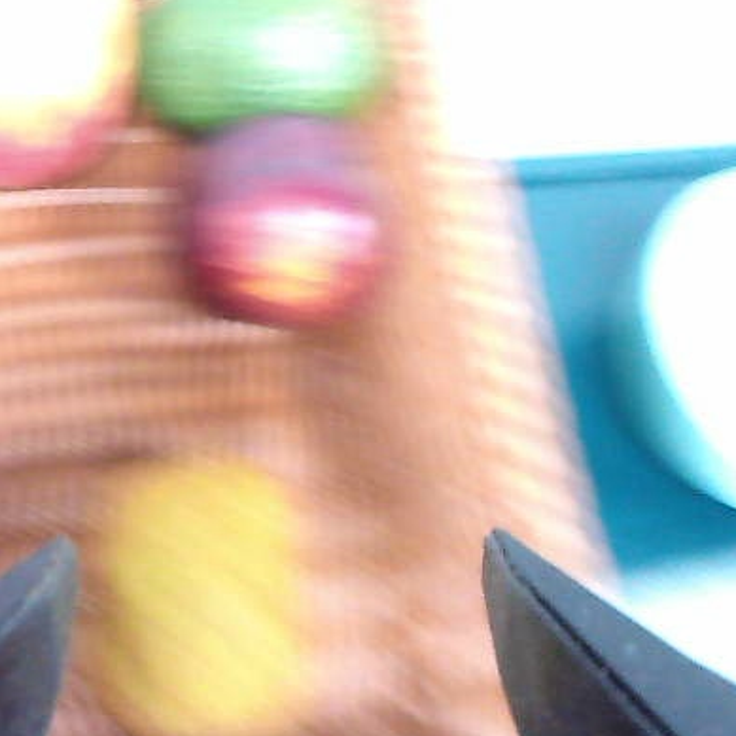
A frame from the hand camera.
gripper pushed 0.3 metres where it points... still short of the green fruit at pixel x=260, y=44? Nope
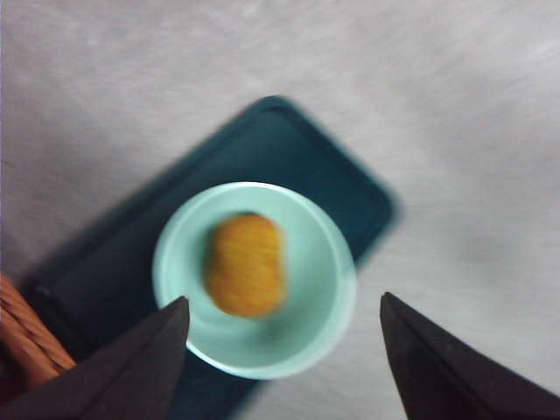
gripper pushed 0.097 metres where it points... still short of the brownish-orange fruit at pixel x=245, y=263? Yep
